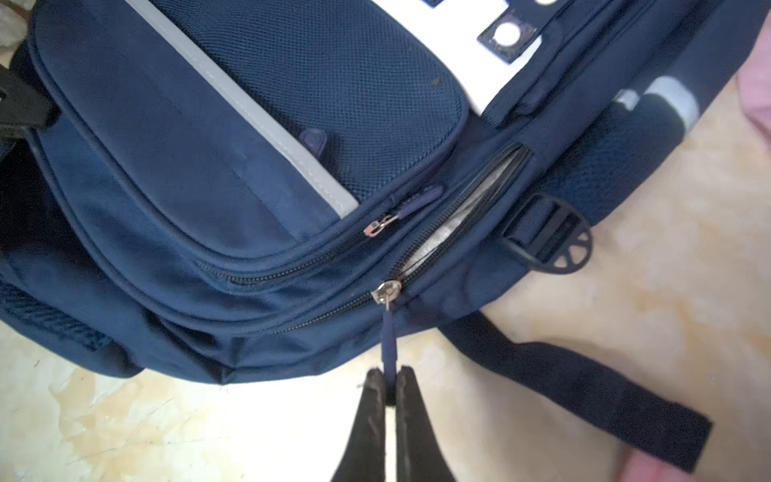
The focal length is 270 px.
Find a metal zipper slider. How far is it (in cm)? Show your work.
Location: (429, 195)
Edge pixels: (364, 233), (442, 186)
Size in the image = √((442 - 364)² + (233 - 186)²) = 91 px
Actual size ≈ 4.0 cm
Distance = focal length × actual size / size in the image = 270 × 4.0 / 91 = 11.9 cm
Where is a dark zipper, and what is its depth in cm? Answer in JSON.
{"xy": [362, 300], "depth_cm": 12.4}
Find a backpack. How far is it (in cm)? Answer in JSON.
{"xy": [285, 179], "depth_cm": 11.4}
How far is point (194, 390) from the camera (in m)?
0.161
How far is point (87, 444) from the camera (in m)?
0.161
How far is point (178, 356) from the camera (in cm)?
13.7
